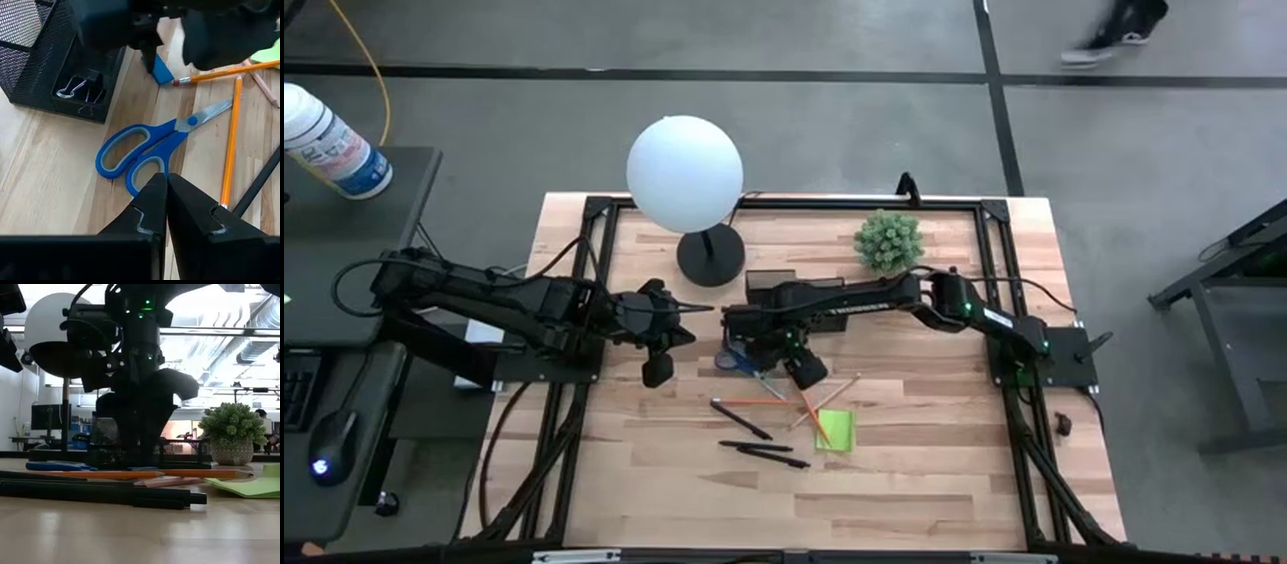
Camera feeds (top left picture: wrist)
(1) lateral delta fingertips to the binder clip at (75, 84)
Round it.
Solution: left 9 cm
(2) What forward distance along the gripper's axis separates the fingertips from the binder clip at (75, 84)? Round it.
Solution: ~18 cm
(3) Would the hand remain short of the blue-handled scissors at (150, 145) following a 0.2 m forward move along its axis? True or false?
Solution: false
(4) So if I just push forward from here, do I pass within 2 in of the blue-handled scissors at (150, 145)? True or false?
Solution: true
